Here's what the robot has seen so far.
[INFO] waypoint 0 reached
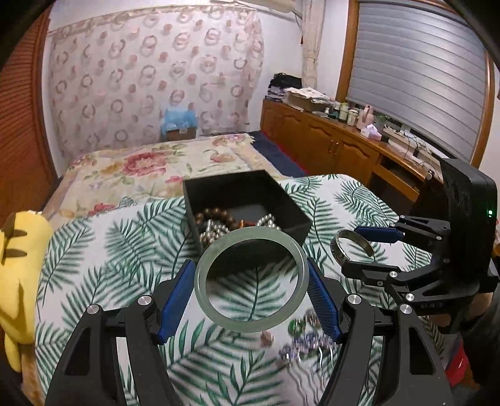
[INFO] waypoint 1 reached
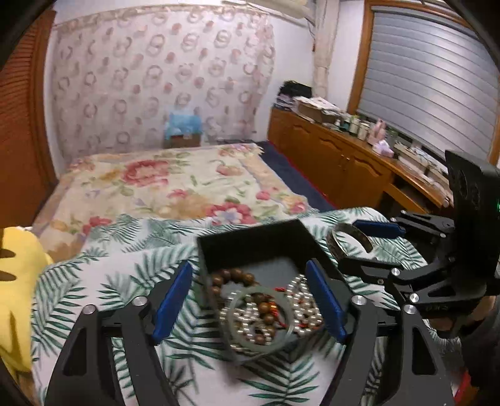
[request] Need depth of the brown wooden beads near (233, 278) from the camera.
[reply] about 0.211 m
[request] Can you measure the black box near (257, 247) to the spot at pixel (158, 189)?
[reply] about 0.728 m
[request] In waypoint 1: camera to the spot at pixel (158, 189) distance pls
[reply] about 0.800 m
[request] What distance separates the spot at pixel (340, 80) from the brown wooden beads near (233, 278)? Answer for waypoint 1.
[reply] about 2.175 m
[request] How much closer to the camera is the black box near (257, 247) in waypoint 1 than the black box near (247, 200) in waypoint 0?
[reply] 0.084 m
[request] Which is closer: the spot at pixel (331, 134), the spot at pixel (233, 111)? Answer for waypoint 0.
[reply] the spot at pixel (331, 134)
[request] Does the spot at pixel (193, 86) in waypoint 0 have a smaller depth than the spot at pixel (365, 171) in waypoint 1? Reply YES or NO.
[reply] NO
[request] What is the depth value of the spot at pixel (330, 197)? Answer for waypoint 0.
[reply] about 0.367 m
